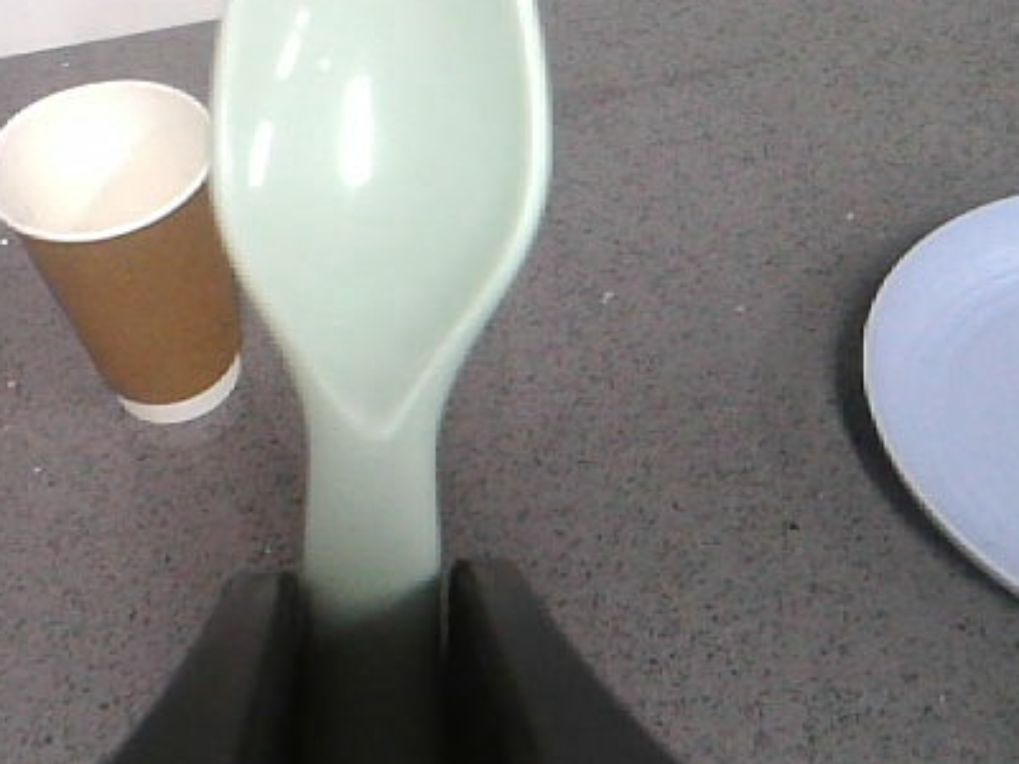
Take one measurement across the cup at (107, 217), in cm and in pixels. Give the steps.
Physical size ≈ 14.1 cm
Edges: (86, 85), (139, 417)
Apparent size = √((139 - 86)² + (417 - 85)²) = 336 px
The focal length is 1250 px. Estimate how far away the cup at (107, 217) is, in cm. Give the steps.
Depth = focal length · physical size / apparent size = 1250 · 14.1 / 336 = 52.5 cm
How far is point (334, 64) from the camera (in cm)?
16.0
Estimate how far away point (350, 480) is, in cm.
12.1
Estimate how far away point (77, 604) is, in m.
0.49
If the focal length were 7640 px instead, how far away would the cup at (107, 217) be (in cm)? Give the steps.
Depth = focal length · physical size / apparent size = 7640 · 14.1 / 336 = 320.6 cm
